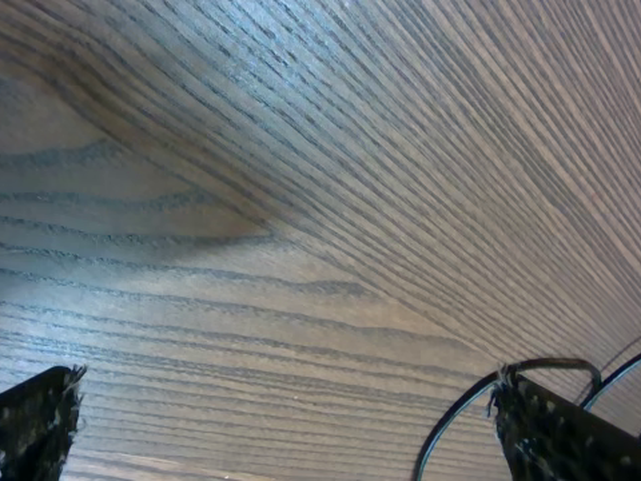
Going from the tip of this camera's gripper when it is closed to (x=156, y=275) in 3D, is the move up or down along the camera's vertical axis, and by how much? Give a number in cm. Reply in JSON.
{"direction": "up", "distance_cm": 2.1}

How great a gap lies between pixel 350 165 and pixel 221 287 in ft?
0.22

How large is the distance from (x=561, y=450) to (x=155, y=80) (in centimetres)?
12.9

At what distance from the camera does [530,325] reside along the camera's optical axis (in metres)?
0.26

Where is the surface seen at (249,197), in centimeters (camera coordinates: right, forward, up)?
(-2.5, 15.0, 1.5)

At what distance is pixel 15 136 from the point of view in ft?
0.37

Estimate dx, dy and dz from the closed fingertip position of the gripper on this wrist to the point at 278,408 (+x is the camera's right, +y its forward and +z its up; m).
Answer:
(-0.014, 0.113, -0.047)

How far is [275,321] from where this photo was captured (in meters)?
0.18

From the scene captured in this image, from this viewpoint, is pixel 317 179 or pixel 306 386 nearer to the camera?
pixel 317 179

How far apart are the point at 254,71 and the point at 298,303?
9.4 cm

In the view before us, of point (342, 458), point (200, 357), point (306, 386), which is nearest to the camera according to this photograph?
point (200, 357)

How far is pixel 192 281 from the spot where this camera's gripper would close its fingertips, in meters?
0.08

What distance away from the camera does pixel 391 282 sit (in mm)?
198

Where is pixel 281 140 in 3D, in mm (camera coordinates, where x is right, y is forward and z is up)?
(-13, 146, 33)

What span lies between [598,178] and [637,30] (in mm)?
67

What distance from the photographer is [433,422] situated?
0.27 m

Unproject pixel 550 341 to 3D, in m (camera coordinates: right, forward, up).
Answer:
(0.145, 0.281, -0.064)

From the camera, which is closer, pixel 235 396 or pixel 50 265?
pixel 50 265

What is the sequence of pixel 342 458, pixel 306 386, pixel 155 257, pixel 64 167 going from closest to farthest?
1. pixel 64 167
2. pixel 155 257
3. pixel 306 386
4. pixel 342 458

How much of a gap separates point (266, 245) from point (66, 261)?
0.222ft

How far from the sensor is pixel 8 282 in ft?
0.42

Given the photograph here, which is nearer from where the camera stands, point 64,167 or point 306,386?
point 64,167

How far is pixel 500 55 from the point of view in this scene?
0.541 feet

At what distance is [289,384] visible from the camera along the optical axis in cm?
20.3

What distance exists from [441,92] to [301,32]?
59 mm

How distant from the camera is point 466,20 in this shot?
0.501ft

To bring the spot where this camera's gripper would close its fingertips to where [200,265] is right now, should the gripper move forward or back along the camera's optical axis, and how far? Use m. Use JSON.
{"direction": "forward", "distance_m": 0.060}
